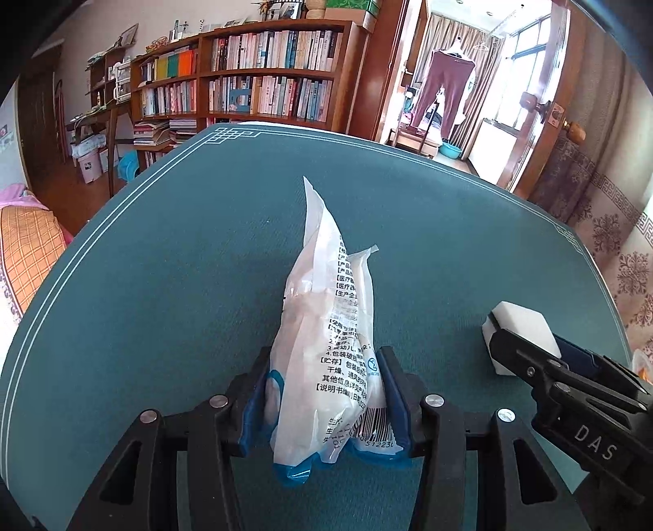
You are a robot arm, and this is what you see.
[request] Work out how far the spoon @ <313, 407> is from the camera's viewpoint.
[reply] This image doesn't seem to have a spoon in it.
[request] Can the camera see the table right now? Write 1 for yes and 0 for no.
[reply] 1
